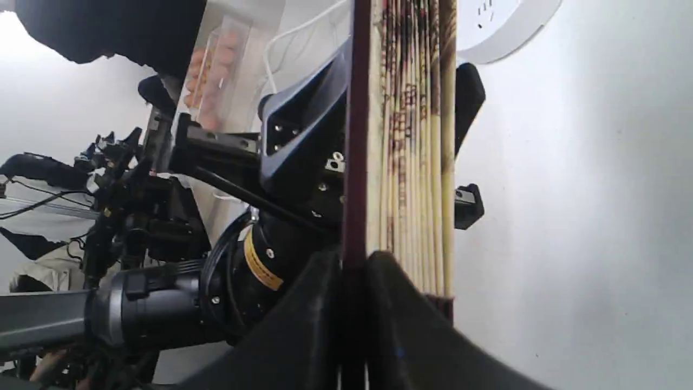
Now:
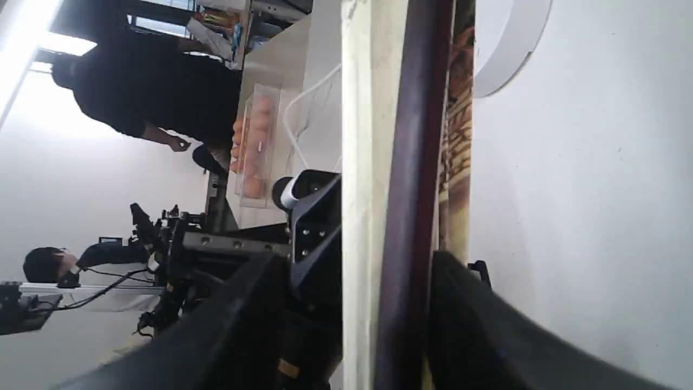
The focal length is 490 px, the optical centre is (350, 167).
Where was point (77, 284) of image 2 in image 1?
[3, 194]
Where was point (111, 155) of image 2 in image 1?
[48, 67]
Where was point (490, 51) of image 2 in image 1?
[504, 18]
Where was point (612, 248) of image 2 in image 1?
[591, 221]
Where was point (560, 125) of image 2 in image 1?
[559, 101]
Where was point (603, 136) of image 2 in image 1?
[601, 116]
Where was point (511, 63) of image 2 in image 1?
[521, 34]
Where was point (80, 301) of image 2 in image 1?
[6, 213]
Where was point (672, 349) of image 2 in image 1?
[634, 315]
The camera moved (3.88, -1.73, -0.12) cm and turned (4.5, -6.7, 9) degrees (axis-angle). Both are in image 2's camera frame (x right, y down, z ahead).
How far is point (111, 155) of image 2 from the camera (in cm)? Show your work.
Same point in image 1: (48, 67)
Lens distortion: small
Without the rotation = (48, 67) rotated by (-4.5, 6.7, -9) degrees = (116, 152)
Shift in x = 116 - 111 = 5 px, too small to triangulate
Depth ≈ 333.4 cm
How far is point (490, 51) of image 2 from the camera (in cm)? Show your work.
Same point in image 1: (504, 18)
Lens distortion: small
Without the rotation = (504, 18) rotated by (-4.5, 6.7, -9) degrees = (542, 27)
Shift in x = 542 - 490 = 52 px
Pixels from centre = 542 - 350 = 192 px
Depth = (focal length × move right - pixels from centre × move ahead) / shift = (490 × 3.88 - 192 × (-0.12)) / 52 = (1901.2 - (-23.04)) / 52 = 1924.24 / 52 = 37.0 cm
